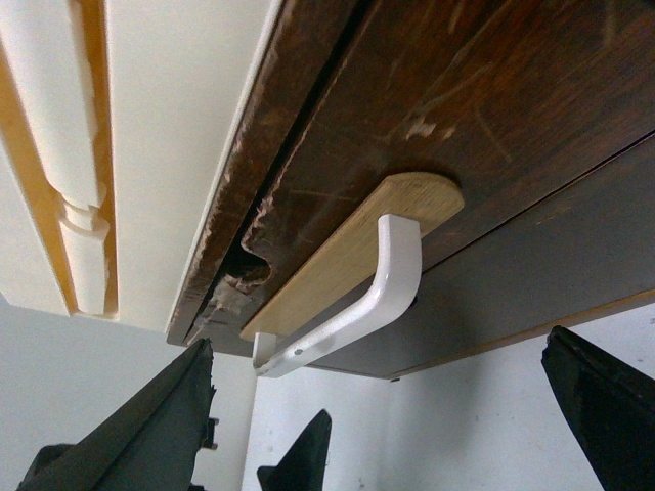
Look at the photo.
**Question:** If I'm looking through this camera, how far away is the curved white handle at x=390, y=296?
**Answer:** 11.5 centimetres

**Question:** Sideways distance, fingertips to the curved white handle at x=390, y=296?
**Answer:** Right by 1.0 centimetres

